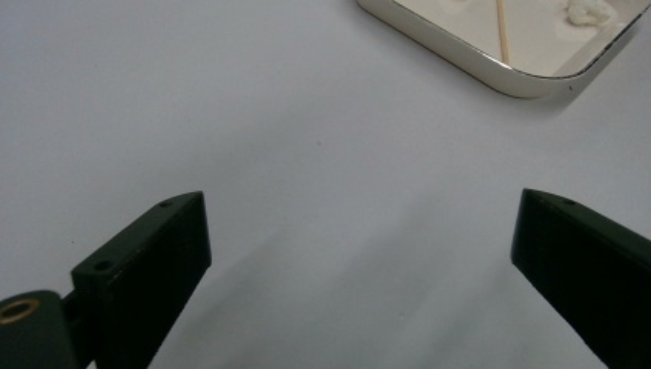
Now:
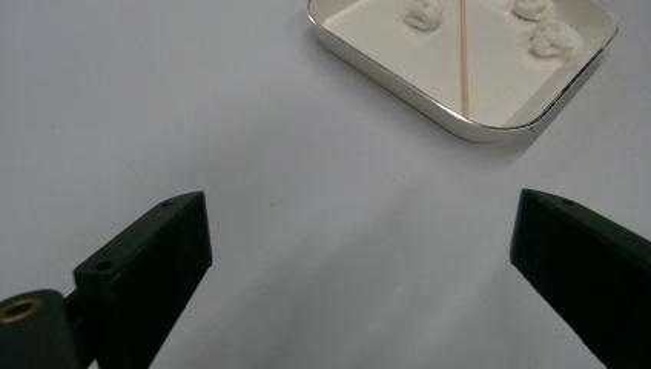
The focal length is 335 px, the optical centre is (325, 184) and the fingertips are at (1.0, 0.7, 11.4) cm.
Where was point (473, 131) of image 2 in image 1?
[514, 81]
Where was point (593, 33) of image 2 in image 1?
[623, 6]
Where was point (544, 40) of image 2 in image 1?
[581, 8]
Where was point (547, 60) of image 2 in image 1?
[582, 28]
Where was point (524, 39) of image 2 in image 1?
[558, 8]
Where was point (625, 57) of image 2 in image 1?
out of view
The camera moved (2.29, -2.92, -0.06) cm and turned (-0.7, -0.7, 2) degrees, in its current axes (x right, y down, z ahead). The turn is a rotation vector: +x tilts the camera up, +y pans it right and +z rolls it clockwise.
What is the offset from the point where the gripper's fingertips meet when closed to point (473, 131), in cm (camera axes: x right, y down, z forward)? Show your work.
Same point in image 1: (514, 81)
Lens distortion: small
With the camera's turn undone = (514, 81) rotated by (0.7, 0.7, -2) degrees = (516, 69)
Parallax in y = 69 - 131 = -62 px
Pixels from centre = 69 - 184 = -115 px
Depth = (focal length × move down - pixels from centre × move ahead) / parallax = (335 × (-2.92) - (-115) × (-0.06)) / (-62) = (-978.2 - 6.9) / (-62) = -985.1 / (-62) = 15.9 cm
Right of the camera = (x - centre x) × depth / focal length = (473 - 325) × 15.9 / 335 = 7.0 cm
Down from the camera = (y - centre y) × depth / focal length = (131 - 184) × 15.9 / 335 = -2.5 cm
Offset = (right, down, depth) - fingertips = (7.0, -2.5, 15.9) - (1.0, 0.7, 11.4) = (6.0, -3.2, 4.5) cm
Would the fingertips close on that exact spot? no
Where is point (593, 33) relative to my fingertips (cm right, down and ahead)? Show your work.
Same point in image 1: (623, 6)
Lens distortion: small
With the camera's turn undone = (623, 6) rotated by (0.7, 0.7, -2) degrees = (626, -12)
Parallax in y = -12 - 33 = -45 px
Pixels from centre = -12 - 184 = -196 px
Depth = (focal length × move down - pixels from centre × move ahead) / parallax = (335 × (-2.92) - (-196) × (-0.06)) / (-45) = (-978.2 - 11.76) / (-45) = -989.96 / (-45) = 22.0 cm
Right of the camera ≈ 17.8 cm
Down from the camera ≈ -10.1 cm
Offset = (right, down, depth) - fingertips = (17.8, -10.1, 22.0) - (1.0, 0.7, 11.4) = (16.8, -10.8, 10.6) cm
Would the fingertips close on that exact spot? no
